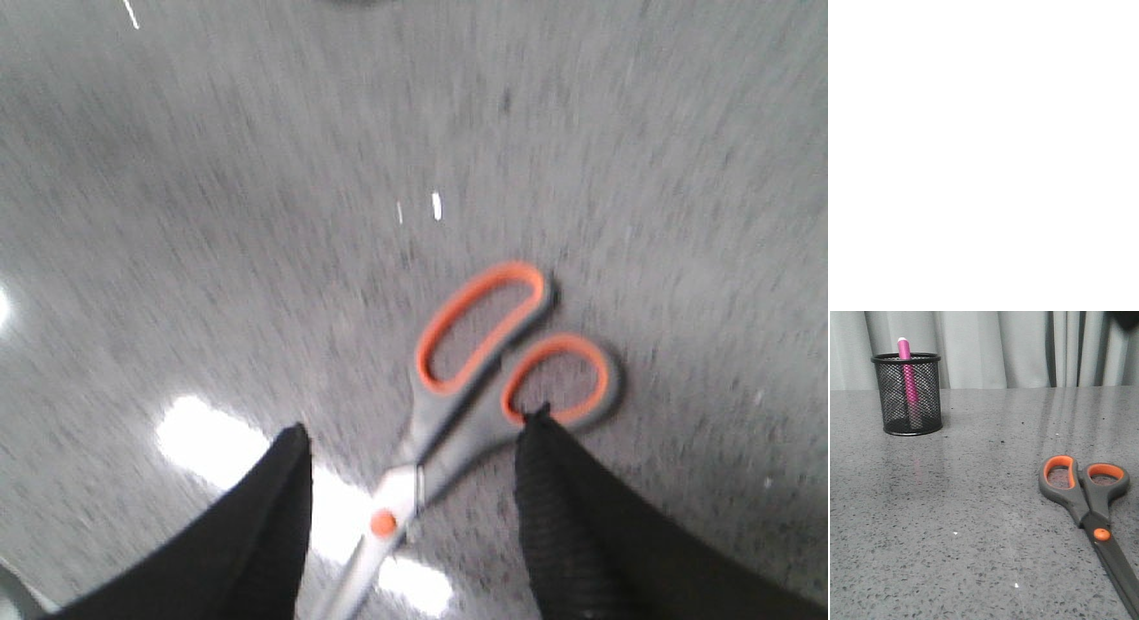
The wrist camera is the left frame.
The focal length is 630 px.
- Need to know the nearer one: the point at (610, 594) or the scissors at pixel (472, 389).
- The point at (610, 594)
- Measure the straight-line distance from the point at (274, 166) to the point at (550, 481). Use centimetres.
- 24.3 cm
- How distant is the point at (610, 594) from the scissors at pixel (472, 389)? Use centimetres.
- 18.9 cm
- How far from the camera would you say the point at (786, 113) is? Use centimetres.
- 27.4 cm
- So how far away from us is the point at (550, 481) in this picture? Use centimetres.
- 9.4 cm
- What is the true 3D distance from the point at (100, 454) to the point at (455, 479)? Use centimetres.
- 15.2 cm
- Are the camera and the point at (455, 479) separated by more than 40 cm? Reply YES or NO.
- NO
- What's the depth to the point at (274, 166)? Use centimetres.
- 30.2 cm
